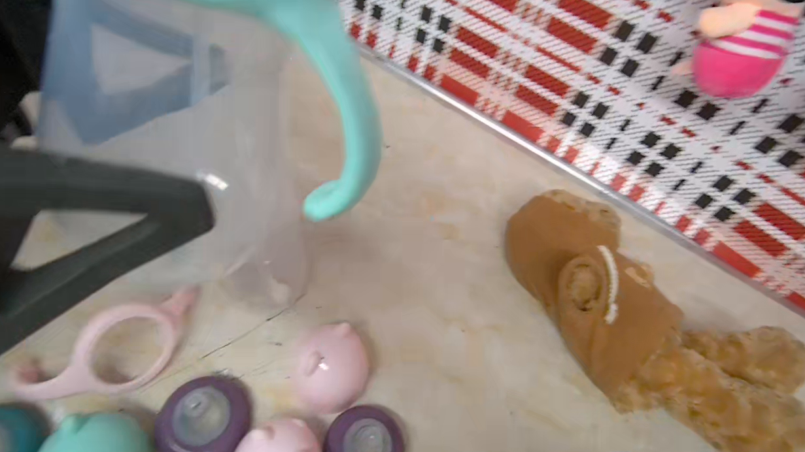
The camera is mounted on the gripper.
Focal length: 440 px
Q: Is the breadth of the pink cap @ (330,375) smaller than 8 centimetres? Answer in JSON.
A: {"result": true}
